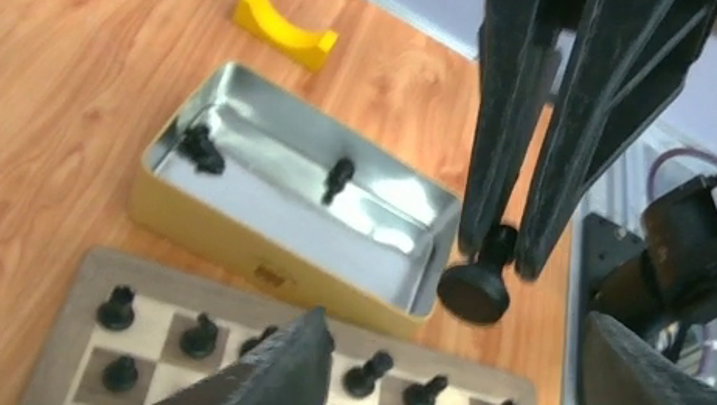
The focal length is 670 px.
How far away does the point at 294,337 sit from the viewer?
0.124 meters

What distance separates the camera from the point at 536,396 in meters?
0.437

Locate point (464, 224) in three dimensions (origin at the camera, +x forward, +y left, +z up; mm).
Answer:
(146, -24, -5)

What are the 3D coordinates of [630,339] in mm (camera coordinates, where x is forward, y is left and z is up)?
(115, -49, -25)

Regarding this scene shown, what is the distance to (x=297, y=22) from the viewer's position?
0.585m

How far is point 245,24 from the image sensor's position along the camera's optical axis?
55.2 cm

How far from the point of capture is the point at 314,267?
39.6 centimetres

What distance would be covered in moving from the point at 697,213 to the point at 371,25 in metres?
0.334

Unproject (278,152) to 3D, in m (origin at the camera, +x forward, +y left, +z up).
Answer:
(0.495, 0.055, 0.035)

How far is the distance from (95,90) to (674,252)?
1.322ft

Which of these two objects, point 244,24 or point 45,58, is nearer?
point 45,58

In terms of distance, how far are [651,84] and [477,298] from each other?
0.077m

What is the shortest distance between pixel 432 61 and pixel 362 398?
0.354m

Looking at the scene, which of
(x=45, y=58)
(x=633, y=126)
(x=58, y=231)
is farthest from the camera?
(x=45, y=58)

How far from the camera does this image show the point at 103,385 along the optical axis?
1.116 ft

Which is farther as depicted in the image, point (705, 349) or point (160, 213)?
point (705, 349)

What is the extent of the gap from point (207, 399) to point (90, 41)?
1.454 ft

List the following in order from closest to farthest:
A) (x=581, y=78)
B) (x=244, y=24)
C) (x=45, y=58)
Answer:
(x=581, y=78)
(x=45, y=58)
(x=244, y=24)

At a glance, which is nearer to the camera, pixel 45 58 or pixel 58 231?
pixel 58 231

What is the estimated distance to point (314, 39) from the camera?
553mm

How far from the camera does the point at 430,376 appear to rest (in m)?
0.413

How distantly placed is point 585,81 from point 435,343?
1.150 feet

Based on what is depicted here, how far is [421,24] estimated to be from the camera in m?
0.744
